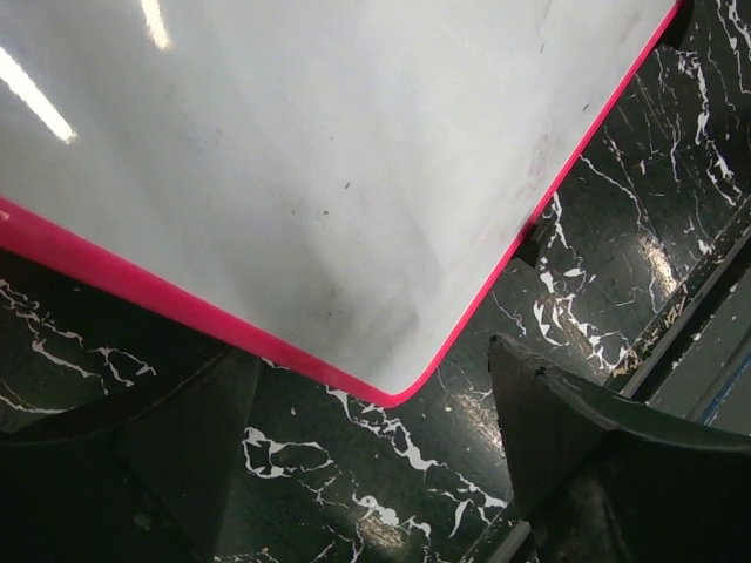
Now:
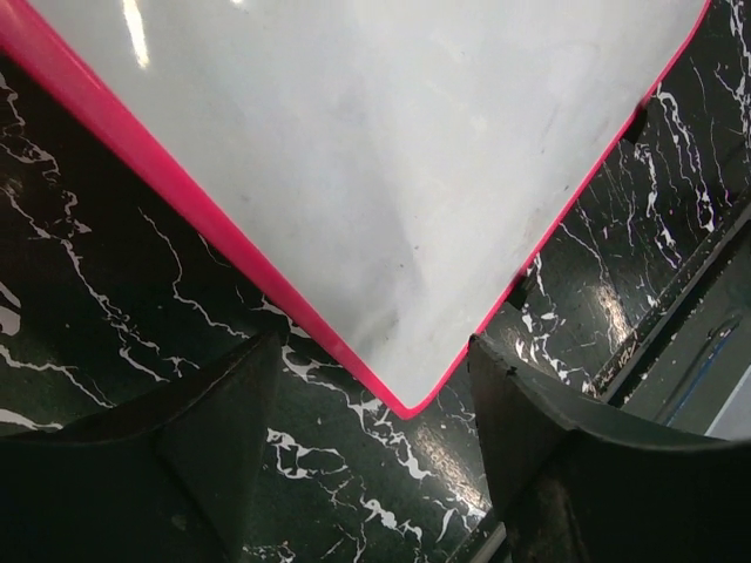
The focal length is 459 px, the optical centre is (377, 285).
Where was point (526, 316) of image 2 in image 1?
[545, 273]
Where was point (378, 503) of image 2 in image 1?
[374, 500]
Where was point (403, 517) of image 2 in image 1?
[406, 514]
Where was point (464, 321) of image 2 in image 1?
[457, 285]
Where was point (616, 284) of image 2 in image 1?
[658, 229]
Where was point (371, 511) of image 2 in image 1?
[366, 509]
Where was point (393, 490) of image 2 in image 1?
[391, 485]
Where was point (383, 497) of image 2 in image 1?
[379, 493]
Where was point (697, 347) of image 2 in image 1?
out of view
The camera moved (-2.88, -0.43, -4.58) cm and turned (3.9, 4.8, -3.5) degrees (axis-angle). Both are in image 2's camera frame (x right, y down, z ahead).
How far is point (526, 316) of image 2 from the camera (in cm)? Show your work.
In image 1: (545, 273)
Lens distortion: small
Without the rotation = (545, 273) rotated by (-3.9, -4.8, 3.5) degrees = (502, 313)
Shift in x = 502 - 526 = -24 px
Pixels from centre = 502 - 377 = 125 px
Depth = (focal length * move right - pixels from centre * move ahead) / shift = (459 * (-2.88) - 125 * (-4.58)) / (-24) = (-1321.92 - (-572.5)) / (-24) = -749.42 / (-24) = 31.2 cm
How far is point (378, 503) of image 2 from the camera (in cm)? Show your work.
In image 1: (374, 500)
Lens distortion: small
Without the rotation = (374, 500) rotated by (-3.9, -4.8, 3.5) degrees = (320, 539)
Shift in x = 320 - 378 = -58 px
Pixels from centre = 320 - 377 = -57 px
Depth = (focal length * move right - pixels from centre * move ahead) / shift = (459 * (-2.88) - (-57) * (-4.58)) / (-58) = (-1321.92 - 261.06) / (-58) = -1582.98 / (-58) = 27.3 cm
